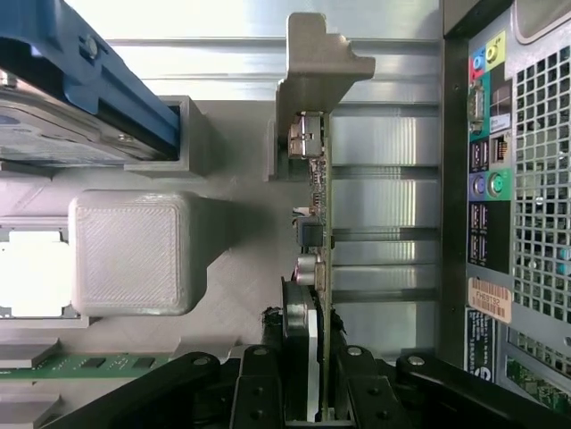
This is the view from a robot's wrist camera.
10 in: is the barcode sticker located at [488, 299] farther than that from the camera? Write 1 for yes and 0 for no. 0
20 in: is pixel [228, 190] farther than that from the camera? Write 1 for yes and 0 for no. 0
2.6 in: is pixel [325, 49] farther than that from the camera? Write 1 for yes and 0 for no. 1
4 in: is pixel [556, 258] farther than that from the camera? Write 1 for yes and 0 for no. 1
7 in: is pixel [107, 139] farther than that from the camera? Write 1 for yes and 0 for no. 0
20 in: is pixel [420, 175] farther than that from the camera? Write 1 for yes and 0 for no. 0
